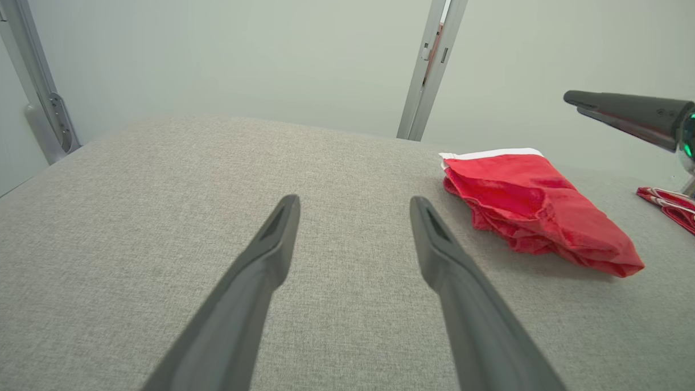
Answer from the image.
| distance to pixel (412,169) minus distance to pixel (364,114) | -38.5 cm |
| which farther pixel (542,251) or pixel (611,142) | pixel (611,142) |
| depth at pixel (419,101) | 74.3 cm |
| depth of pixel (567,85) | 70.5 cm |
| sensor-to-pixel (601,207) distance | 38.4 cm |
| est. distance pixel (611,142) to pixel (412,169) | 82.3 cm |
